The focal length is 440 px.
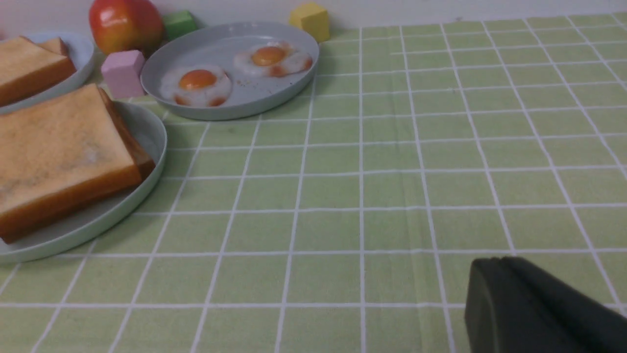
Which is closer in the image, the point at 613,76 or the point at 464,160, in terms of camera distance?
the point at 464,160

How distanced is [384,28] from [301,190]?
0.301 m

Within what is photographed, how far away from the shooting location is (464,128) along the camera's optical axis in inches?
15.36

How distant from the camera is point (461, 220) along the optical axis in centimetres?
31.2

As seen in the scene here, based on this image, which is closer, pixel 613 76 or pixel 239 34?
pixel 613 76

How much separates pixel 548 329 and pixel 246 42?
0.520m

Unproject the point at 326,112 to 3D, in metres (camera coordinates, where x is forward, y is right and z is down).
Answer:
(0.429, 0.003, -0.070)

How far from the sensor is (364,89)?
0.453 m

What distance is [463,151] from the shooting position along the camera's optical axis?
1.205ft

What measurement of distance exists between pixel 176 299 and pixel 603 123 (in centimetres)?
36.6

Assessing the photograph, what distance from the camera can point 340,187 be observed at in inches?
13.72

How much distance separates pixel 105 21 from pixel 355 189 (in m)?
0.345

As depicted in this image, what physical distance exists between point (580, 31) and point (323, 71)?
29.6 centimetres

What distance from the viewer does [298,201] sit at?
0.341 m

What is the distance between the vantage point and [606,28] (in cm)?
50.5

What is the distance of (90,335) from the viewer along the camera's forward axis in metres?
0.272

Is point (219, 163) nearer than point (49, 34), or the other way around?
point (219, 163)

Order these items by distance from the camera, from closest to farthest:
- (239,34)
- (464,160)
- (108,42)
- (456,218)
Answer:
(456,218)
(464,160)
(108,42)
(239,34)

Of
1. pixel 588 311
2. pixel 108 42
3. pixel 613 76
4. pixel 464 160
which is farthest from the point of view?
pixel 108 42

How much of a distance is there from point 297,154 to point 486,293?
11.82 inches

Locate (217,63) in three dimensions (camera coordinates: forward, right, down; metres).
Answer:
(0.512, -0.121, -0.139)

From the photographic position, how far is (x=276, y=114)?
0.433 meters

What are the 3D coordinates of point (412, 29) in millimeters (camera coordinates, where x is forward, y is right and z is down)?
(546, 109, -190)
